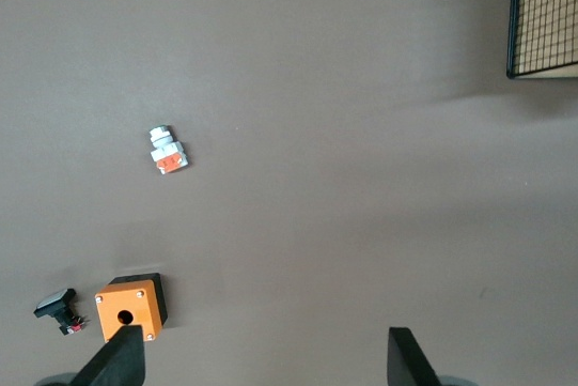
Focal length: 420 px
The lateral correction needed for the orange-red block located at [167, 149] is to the left.
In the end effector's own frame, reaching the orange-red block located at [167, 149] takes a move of 0.160 m left, 0.088 m up and 0.408 m forward.
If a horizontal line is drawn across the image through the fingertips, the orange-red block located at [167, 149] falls above it.
